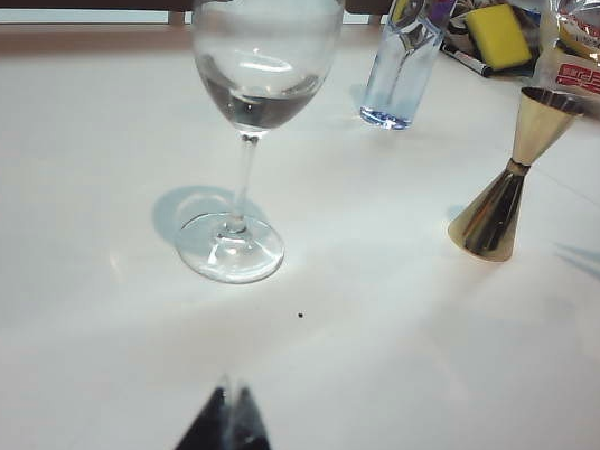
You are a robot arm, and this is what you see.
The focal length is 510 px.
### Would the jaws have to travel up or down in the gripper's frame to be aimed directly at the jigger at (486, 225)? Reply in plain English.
It's down.

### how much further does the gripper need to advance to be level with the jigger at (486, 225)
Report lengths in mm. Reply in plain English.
Estimated 268 mm.

